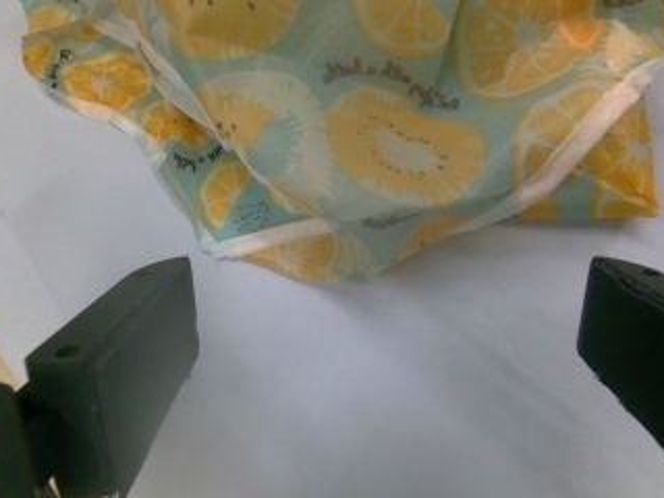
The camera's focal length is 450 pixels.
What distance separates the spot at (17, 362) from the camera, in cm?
I'd estimate 19.8 centimetres.
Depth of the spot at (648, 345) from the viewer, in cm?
It's roughly 7.5 centimetres from the lens.
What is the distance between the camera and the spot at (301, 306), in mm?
179 millimetres.
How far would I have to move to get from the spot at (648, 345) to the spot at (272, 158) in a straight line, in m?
My estimate is 0.089 metres.
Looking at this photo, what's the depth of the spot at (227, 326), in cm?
I'd say 18.3 centimetres.
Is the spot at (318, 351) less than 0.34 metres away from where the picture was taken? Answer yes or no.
Yes.
